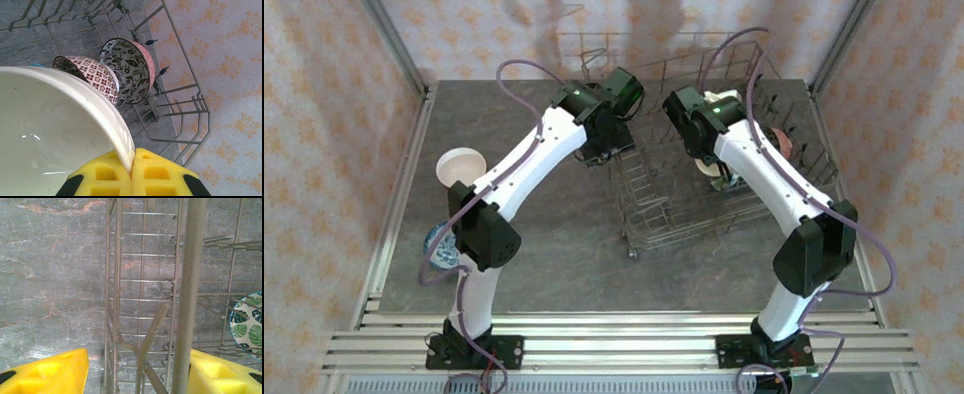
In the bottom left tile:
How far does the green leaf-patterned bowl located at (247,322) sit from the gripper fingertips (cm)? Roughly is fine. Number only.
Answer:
33
